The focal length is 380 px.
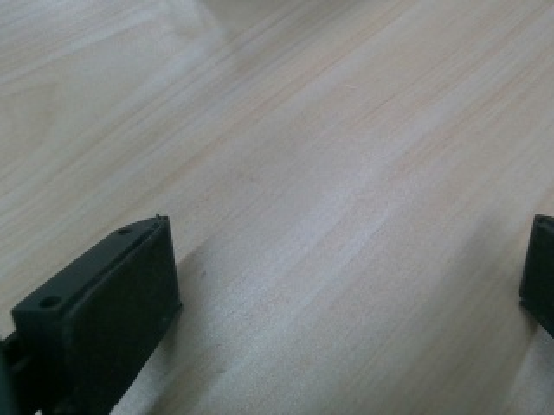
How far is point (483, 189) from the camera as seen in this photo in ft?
0.371

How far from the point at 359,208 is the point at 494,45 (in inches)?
3.66

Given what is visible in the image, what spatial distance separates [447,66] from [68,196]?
14.0cm

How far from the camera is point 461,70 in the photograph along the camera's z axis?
136 millimetres

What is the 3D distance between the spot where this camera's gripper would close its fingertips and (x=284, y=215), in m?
0.019

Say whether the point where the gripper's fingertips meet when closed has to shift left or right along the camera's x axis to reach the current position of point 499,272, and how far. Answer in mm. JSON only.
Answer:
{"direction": "right", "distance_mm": 43}

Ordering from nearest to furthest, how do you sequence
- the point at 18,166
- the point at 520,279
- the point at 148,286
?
the point at 148,286, the point at 520,279, the point at 18,166

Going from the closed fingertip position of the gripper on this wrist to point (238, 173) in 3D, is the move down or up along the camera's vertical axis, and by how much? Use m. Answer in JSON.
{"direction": "up", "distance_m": 0.018}

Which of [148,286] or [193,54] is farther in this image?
[193,54]

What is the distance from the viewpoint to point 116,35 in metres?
0.155

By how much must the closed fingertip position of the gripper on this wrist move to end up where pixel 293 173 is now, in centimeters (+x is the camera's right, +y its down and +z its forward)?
(-1.5, -1.8, 0.9)

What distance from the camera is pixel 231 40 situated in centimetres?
15.0

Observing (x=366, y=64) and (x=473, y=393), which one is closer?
(x=473, y=393)

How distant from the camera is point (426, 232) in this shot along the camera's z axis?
4.26 inches

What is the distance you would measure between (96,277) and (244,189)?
60mm

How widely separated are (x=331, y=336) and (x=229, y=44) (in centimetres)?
11.6

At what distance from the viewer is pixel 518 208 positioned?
0.109 metres

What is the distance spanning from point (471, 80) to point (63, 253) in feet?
0.487

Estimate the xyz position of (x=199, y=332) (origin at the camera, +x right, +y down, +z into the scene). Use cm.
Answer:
(-2.0, 3.3, 10.1)

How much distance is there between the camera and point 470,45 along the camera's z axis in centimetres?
14.1

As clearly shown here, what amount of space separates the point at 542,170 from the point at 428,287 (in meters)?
0.058

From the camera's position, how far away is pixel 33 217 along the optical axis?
12.0 cm

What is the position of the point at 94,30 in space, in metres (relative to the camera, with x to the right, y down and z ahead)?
(-0.073, -0.071, 0.158)

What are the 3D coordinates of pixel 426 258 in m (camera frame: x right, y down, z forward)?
(0.043, 0.015, 0.105)

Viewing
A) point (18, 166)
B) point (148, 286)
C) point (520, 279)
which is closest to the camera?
point (148, 286)

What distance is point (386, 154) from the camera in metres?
0.121

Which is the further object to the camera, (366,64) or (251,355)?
(366,64)
